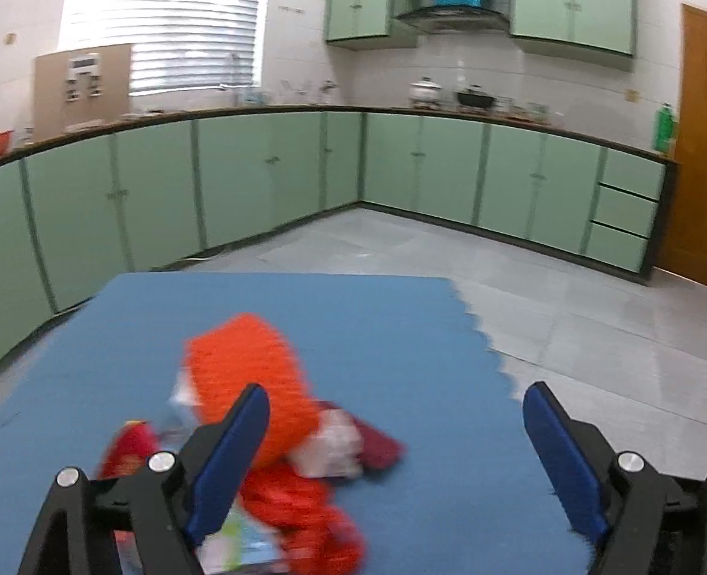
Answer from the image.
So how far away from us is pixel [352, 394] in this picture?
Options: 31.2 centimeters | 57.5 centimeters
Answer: 31.2 centimeters
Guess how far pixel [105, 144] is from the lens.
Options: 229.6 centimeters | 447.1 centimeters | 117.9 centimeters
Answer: 117.9 centimeters
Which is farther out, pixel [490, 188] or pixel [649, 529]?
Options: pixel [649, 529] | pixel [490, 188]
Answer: pixel [490, 188]
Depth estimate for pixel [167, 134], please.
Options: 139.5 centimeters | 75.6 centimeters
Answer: 139.5 centimeters
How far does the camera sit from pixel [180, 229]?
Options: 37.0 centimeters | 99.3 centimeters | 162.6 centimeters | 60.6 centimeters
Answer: 162.6 centimeters
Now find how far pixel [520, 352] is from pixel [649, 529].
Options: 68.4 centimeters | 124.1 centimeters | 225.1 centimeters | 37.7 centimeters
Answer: 124.1 centimeters
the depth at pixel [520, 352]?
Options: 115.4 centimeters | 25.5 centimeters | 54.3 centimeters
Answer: 115.4 centimeters
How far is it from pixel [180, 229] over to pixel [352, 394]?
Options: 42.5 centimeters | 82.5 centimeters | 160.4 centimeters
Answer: 160.4 centimeters
